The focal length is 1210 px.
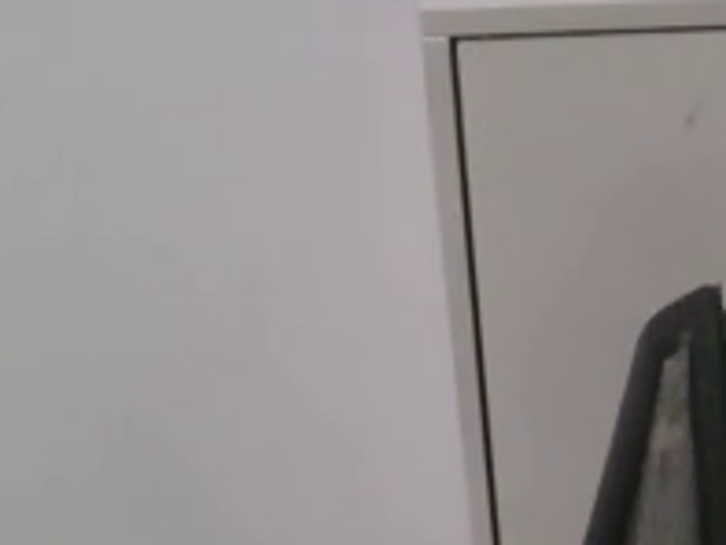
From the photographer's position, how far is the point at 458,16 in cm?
40.1

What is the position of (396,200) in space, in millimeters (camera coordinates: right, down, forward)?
(23, -42, 754)

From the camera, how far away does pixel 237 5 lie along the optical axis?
2.308 ft

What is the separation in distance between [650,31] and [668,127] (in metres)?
0.04

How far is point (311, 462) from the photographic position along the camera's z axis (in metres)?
0.87

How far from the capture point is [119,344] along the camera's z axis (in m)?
0.83

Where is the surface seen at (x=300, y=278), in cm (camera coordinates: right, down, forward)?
(-3.5, 0.5, 78.8)

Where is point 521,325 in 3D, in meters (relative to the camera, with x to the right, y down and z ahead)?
(0.061, 0.020, 0.462)

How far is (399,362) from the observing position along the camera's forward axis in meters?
0.82

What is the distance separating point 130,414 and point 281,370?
108 mm

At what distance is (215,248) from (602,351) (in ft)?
1.19

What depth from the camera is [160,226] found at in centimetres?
77.7

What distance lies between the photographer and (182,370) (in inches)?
32.81

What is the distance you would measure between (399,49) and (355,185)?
0.301 feet

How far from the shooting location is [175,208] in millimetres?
770

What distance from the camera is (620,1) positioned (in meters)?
0.40
